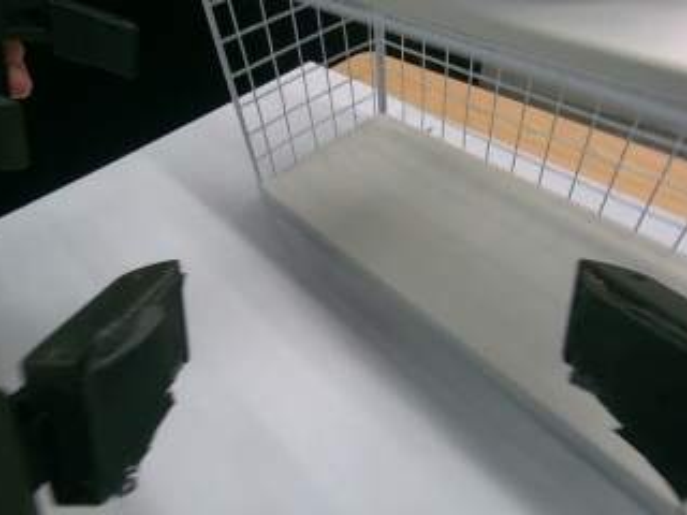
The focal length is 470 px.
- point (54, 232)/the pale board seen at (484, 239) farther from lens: point (54, 232)
